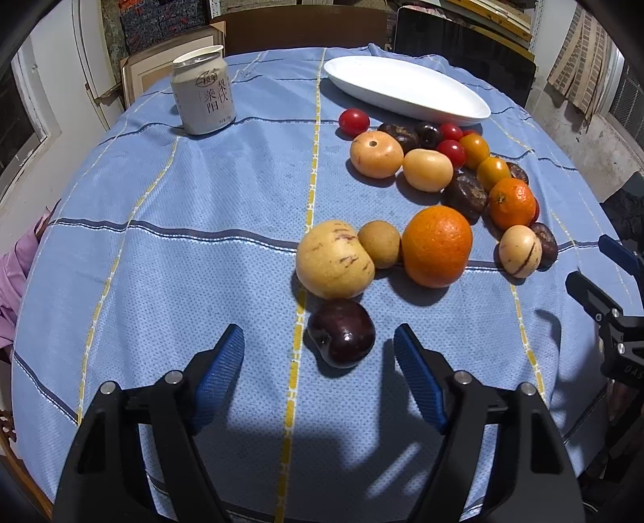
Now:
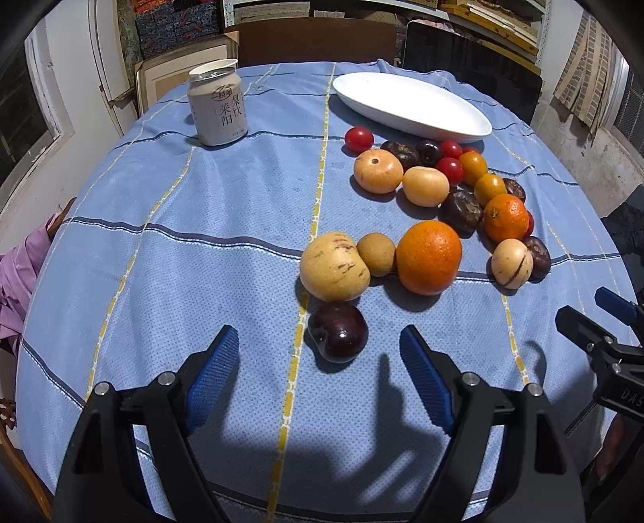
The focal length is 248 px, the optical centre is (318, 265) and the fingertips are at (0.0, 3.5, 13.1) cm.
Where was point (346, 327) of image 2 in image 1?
[351, 329]
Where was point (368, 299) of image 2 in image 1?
[372, 294]
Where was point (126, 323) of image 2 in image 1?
[112, 329]
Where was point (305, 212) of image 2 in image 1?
[299, 199]
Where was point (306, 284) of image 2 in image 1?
[304, 280]
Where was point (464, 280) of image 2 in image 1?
[472, 269]
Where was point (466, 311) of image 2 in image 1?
[476, 303]
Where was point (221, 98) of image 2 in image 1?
[206, 84]
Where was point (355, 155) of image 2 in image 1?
[351, 138]
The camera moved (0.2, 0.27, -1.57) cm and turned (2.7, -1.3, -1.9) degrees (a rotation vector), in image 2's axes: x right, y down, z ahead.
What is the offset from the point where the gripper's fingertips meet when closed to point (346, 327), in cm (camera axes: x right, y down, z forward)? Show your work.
Same point in image 1: (351, 329)
Lens distortion: small
Corrected for the turn = (351, 329) rotated by (-2.7, 1.3, 1.9) degrees = (355, 343)
Disparity in y = 343 - 327 = 16 px
Pixels from centre = 343 - 265 = 78 px
Depth = (focal length * move down - pixels from centre * move ahead) / disparity = (248 * 0.27 - 78 * (-1.57)) / 16 = (66.96 - (-122.46)) / 16 = 189.42 / 16 = 11.8 cm
Right of the camera: about 1.4 cm
Down from the camera: about 3.1 cm
Offset = (right, down, depth) - fingertips = (1.4, 3.1, 11.8) - (0.0, 3.5, 13.1) = (1.4, -0.4, -1.3) cm
Between the fingers? yes
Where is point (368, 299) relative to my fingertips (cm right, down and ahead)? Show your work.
Same point in image 1: (372, 294)
Lens distortion: small
Corrected for the turn = (372, 294) rotated by (-2.7, 1.3, 1.9) degrees = (377, 308)
Disparity in x = 377 - 368 = 9 px, too small to triangulate
Estimated depth: about 15.6 cm
Right of the camera = (x - centre x) * depth / focal length = (368 - 318) * 15.6 / 248 = 3.1 cm
Down from the camera = (y - centre y) * depth / focal length = (299 - 265) * 15.6 / 248 = 2.1 cm
Offset = (right, down, depth) - fingertips = (3.1, 2.1, 15.6) - (0.0, 3.5, 13.1) = (3.1, -1.4, 2.5) cm
Between the fingers? no
